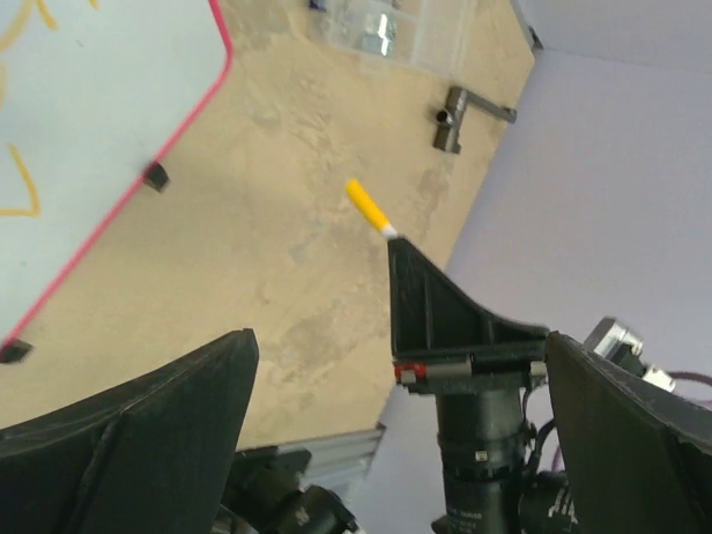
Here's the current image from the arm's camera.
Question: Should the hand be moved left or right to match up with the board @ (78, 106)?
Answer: left

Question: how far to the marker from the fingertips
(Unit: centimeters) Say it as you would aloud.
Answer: twenty-one centimetres

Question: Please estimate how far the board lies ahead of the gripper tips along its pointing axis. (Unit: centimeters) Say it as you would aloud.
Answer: fifteen centimetres

